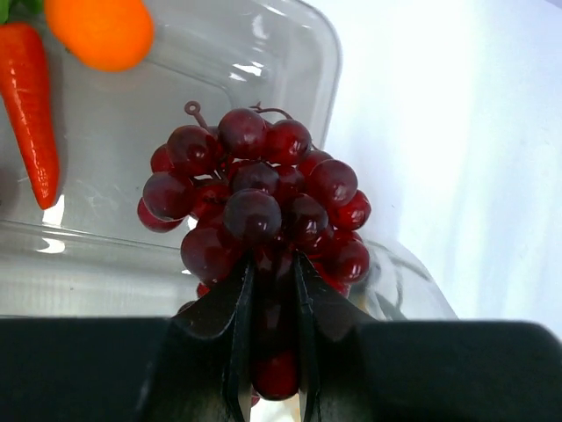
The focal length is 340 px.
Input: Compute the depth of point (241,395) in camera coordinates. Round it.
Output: About 9 cm
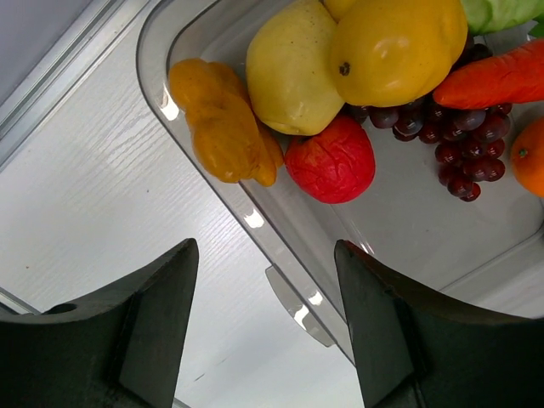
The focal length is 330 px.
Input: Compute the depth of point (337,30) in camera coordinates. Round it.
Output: About 18 cm
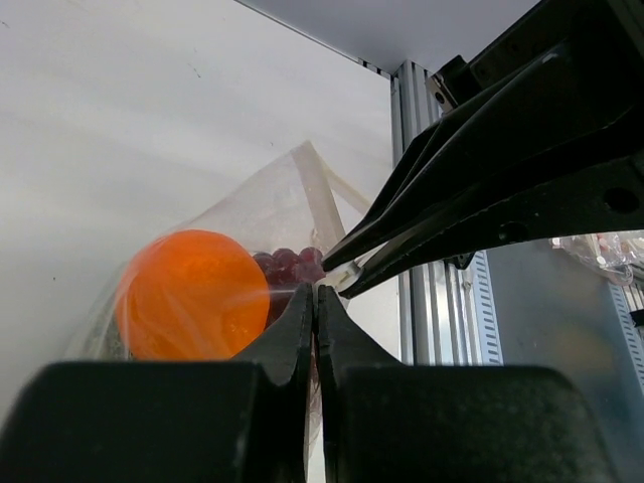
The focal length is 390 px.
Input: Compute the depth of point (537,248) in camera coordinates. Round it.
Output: About 68 cm
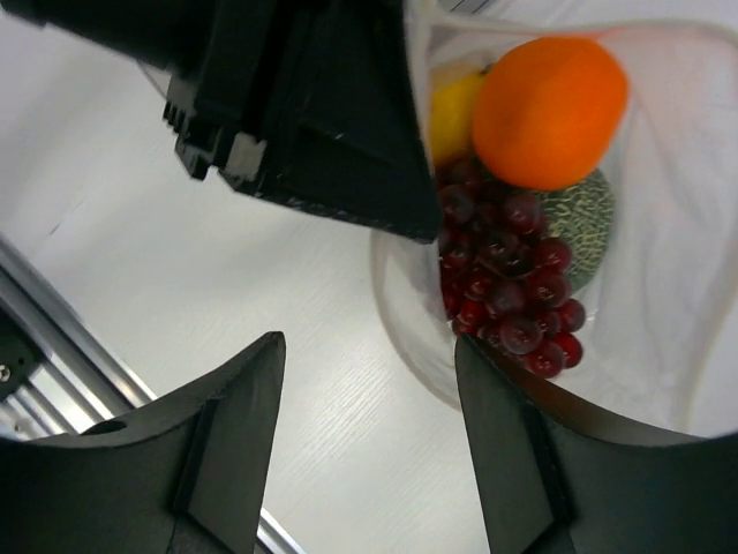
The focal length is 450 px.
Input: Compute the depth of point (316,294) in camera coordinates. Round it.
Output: About 40 cm
